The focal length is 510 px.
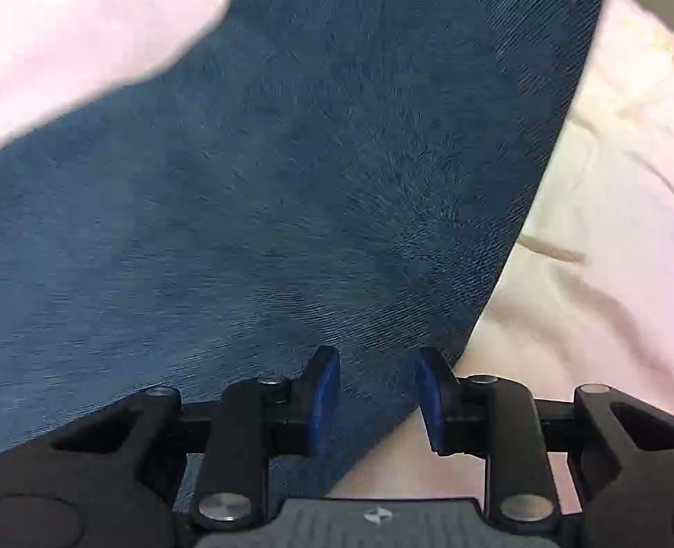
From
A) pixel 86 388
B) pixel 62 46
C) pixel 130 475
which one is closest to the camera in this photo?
pixel 130 475

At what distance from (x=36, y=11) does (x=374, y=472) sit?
34.4 cm

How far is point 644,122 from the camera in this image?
0.869ft

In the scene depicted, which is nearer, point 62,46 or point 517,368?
point 517,368

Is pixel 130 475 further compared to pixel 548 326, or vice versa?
pixel 548 326

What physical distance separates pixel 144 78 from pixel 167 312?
0.459 ft

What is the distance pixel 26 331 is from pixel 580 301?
9.03 inches

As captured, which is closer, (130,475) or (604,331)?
(130,475)

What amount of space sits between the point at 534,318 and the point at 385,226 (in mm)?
72

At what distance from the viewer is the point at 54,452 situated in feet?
0.227

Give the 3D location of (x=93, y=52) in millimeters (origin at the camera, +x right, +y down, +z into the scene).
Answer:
(-148, -127, 256)

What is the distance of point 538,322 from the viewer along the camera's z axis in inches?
7.60

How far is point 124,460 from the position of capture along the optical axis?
7.2 centimetres

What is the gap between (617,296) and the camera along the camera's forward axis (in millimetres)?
201

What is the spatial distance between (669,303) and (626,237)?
4.0 centimetres

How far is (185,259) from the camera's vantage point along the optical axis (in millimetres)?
198

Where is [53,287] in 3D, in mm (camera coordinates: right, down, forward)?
(-117, 7, 186)

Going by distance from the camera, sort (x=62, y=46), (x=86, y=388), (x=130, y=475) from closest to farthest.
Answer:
1. (x=130, y=475)
2. (x=86, y=388)
3. (x=62, y=46)

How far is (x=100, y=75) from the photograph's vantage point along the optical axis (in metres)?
0.248

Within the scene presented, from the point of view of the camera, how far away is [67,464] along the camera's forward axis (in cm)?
6.7

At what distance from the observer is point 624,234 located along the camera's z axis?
22.0 centimetres

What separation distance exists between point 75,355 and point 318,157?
0.125 metres

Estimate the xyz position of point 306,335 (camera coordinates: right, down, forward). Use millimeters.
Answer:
(-11, 22, 181)
